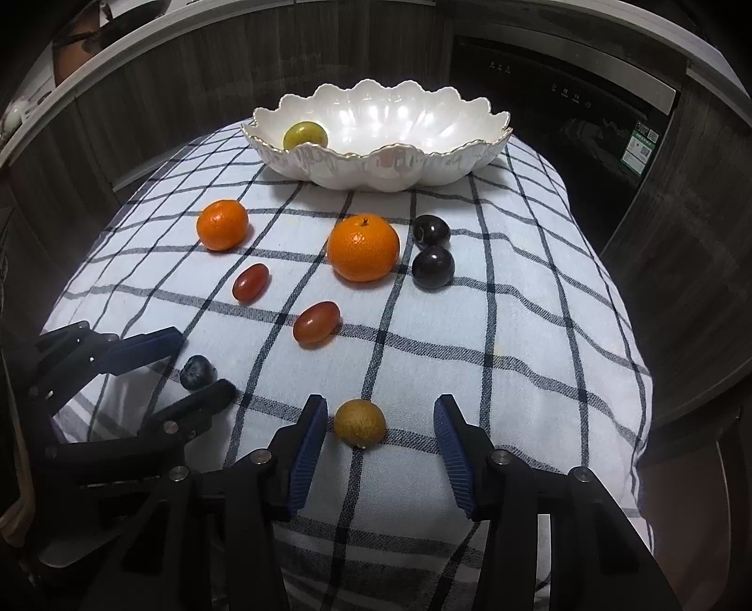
Does the small brown-speckled fruit seen at [358, 421] measure wider than 6 cm across?
no

Please identify which of the green fruit seen at [301, 132] and the small brown-speckled fruit seen at [358, 421] is nearest the camera.
the small brown-speckled fruit

